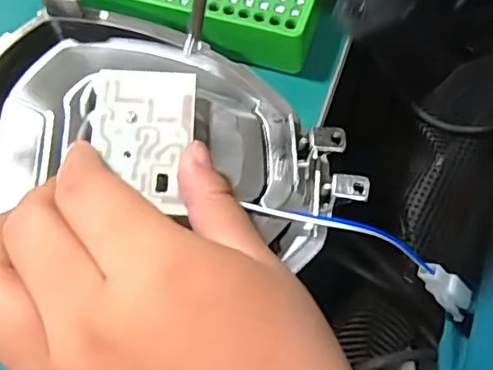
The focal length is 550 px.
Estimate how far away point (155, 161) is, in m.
0.217
